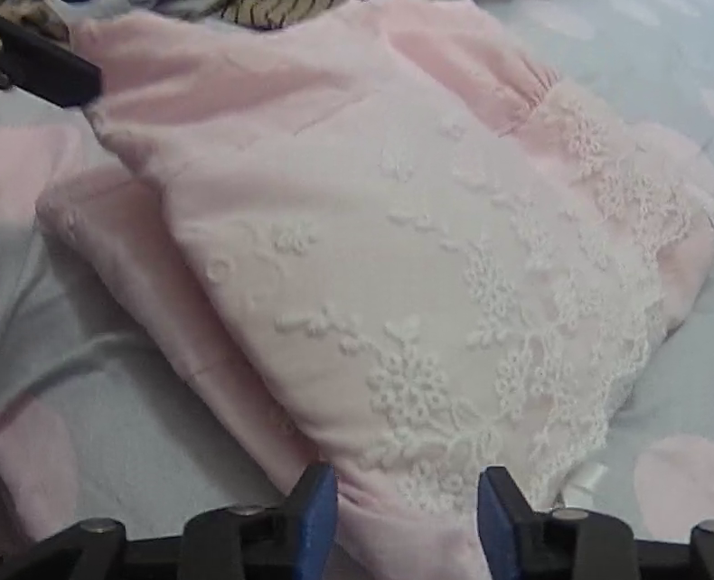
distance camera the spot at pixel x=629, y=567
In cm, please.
7.4 centimetres
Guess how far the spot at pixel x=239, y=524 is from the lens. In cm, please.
9.2 centimetres
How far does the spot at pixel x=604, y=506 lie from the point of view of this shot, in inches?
9.5 inches
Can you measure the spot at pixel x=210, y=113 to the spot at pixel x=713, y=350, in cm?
26.6 centimetres
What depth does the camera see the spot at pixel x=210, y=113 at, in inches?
9.0 inches
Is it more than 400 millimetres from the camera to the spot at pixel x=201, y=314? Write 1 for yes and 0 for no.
0
